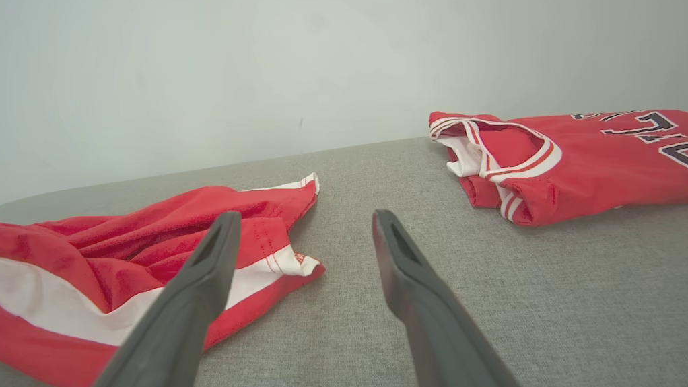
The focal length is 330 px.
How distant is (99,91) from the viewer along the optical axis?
0.573m

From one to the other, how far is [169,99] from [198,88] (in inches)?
2.40

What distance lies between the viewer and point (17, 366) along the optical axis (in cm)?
16.2

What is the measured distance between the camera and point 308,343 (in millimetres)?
189

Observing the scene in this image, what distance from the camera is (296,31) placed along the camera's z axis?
52.6cm

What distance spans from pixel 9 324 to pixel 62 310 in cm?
3.1

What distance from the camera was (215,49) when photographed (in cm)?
53.9

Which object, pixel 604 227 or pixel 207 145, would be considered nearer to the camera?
pixel 604 227

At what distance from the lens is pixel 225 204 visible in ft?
0.830

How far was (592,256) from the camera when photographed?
0.714ft

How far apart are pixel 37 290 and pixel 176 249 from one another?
0.102 metres

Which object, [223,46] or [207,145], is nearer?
[223,46]

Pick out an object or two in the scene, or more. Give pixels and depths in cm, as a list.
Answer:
- garment (89,267): 21.9 cm

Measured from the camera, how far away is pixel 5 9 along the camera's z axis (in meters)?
0.511

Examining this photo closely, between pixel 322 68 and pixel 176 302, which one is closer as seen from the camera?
pixel 176 302

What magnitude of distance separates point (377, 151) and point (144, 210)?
269 mm

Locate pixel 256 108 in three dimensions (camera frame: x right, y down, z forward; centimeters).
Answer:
(-15.7, -15.2, 58.2)

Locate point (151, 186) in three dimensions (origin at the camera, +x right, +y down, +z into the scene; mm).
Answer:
(-260, -10, 423)
